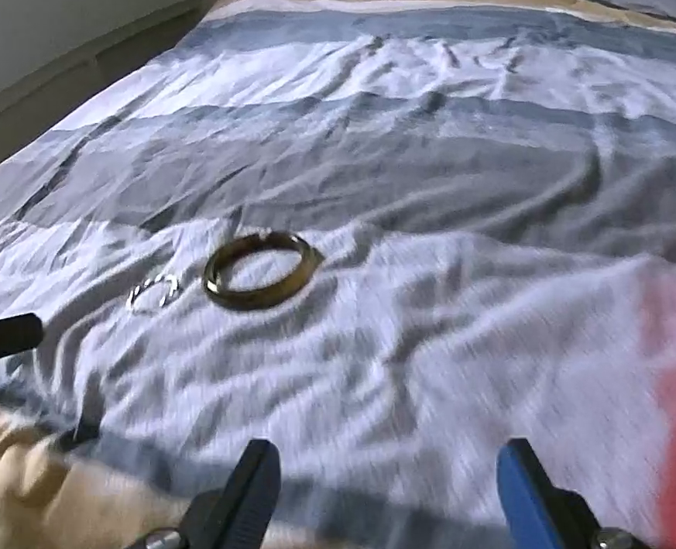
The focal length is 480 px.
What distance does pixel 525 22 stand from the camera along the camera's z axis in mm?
807

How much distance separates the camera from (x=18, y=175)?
616mm

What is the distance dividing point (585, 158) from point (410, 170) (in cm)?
15.3

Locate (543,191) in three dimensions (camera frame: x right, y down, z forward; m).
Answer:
(0.152, -0.065, 0.328)

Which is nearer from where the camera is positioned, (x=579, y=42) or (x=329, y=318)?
(x=329, y=318)

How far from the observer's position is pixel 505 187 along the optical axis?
338 millimetres

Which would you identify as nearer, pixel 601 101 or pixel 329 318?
pixel 329 318

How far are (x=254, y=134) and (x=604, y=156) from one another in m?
0.353

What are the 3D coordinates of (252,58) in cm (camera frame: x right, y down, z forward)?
(-16.5, -40.3, 81.3)

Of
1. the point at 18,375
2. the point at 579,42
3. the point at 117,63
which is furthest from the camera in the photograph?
the point at 117,63

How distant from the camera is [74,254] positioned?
0.383 metres

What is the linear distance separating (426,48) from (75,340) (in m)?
0.659

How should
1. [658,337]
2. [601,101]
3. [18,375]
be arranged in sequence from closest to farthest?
1. [658,337]
2. [18,375]
3. [601,101]

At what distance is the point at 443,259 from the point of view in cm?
28.5

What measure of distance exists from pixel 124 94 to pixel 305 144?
1.894 feet

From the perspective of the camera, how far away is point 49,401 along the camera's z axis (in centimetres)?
25.6

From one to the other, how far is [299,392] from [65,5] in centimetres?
170.6

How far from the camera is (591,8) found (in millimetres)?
941

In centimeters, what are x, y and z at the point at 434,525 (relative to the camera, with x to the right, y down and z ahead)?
(3.7, 9.8, 16.5)

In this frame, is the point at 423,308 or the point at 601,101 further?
the point at 601,101

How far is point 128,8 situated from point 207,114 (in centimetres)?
141.7

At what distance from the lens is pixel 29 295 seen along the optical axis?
351 mm

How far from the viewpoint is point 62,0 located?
1225mm
